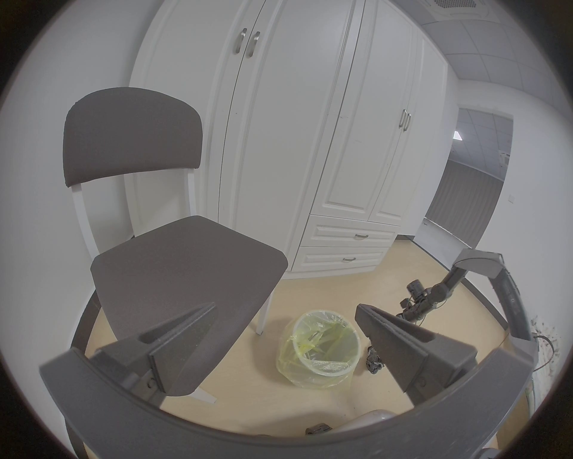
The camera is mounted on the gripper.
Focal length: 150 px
From the viewpoint of this photo, the point at (146, 250) is 284mm away.
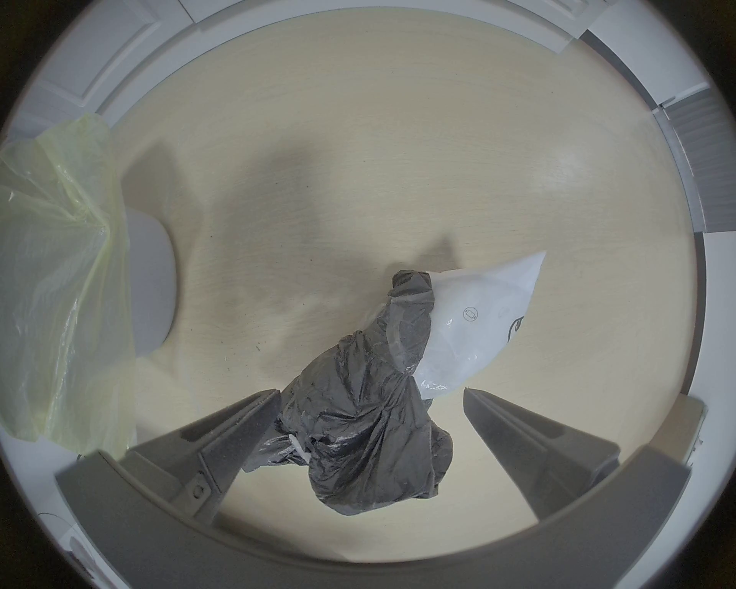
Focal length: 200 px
From the viewpoint of this photo, the point at (492, 238) is 176mm away.
